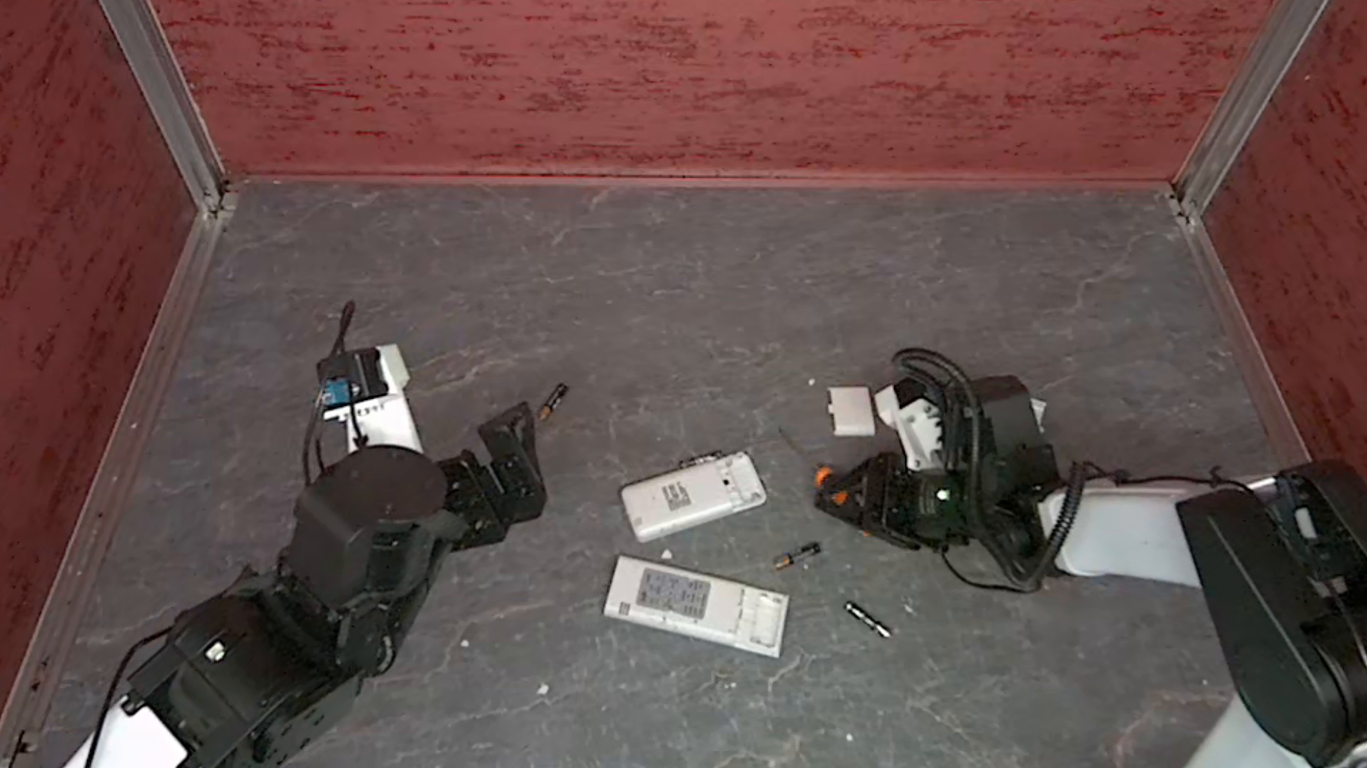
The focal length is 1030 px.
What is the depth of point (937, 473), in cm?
86.1
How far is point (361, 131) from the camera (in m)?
1.232
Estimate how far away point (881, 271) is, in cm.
115.9
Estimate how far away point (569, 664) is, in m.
0.876
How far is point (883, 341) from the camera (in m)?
1.101
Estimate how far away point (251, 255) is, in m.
1.173
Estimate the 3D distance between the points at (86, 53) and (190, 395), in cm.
35.6
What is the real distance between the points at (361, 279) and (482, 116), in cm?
23.3
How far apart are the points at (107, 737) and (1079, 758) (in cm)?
71.7
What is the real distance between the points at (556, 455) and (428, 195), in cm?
38.9
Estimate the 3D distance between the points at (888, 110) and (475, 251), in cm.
50.3
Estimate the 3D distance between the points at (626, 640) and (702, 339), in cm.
33.1
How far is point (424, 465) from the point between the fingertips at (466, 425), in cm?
18.8
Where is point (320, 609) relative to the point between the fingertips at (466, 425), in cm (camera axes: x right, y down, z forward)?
-3.4, 6.3, -21.5
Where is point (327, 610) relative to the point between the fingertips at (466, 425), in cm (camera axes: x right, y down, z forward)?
-2.9, 6.2, -21.9
